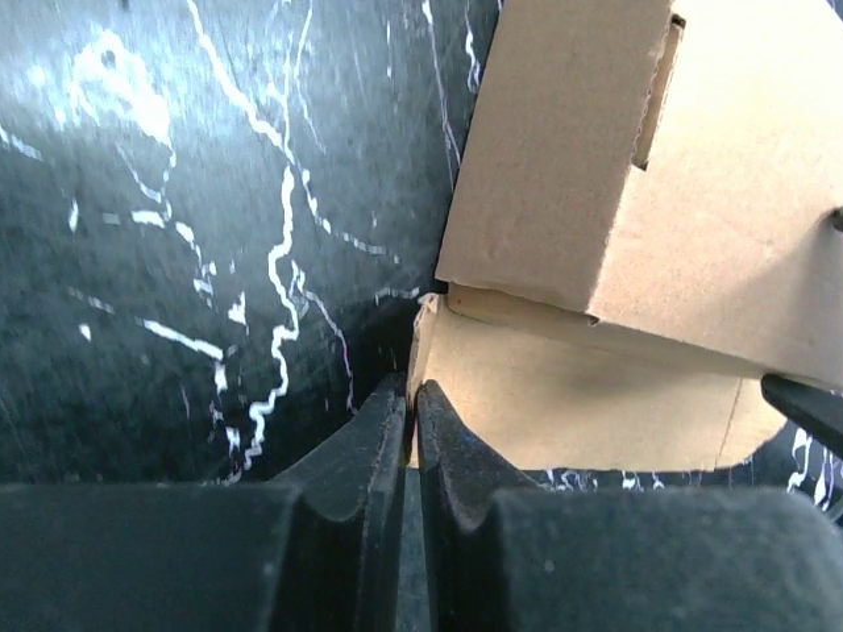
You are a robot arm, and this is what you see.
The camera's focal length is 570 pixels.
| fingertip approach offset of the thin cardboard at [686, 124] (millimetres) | 24 |
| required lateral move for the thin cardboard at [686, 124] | right |
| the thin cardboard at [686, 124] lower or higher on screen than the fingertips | higher |
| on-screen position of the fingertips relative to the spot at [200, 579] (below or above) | above |
